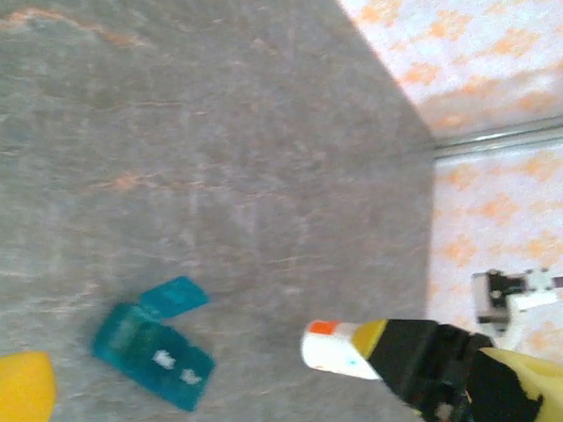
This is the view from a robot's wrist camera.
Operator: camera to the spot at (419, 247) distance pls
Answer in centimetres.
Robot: That's 69 centimetres.
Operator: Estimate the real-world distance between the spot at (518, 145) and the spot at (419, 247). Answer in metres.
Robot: approx 0.25 metres
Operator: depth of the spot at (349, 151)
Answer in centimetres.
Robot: Around 53 centimetres.
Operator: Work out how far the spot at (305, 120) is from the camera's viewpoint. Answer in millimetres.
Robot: I'd estimate 461 millimetres.
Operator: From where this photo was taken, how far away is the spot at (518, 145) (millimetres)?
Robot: The spot at (518, 145) sits about 740 millimetres away.
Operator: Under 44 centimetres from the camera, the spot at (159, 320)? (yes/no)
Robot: yes
